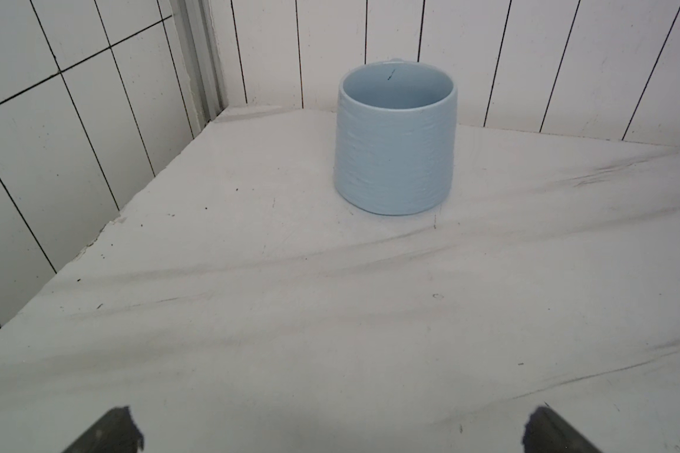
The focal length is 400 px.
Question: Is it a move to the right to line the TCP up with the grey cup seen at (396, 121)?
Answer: yes

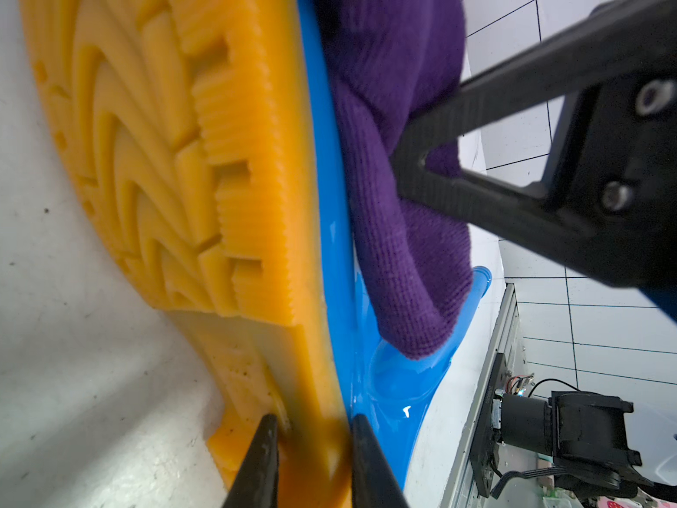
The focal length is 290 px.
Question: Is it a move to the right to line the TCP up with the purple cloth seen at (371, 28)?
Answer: yes

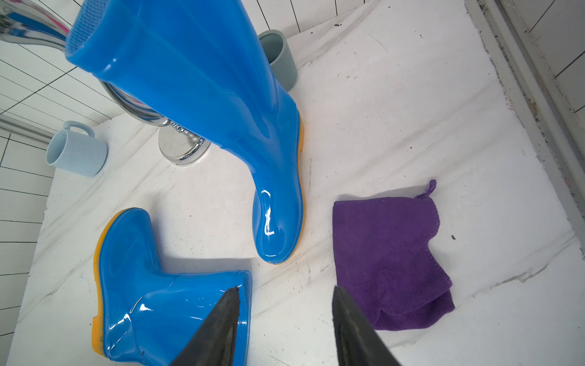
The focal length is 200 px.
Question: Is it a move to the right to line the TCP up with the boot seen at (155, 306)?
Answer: no

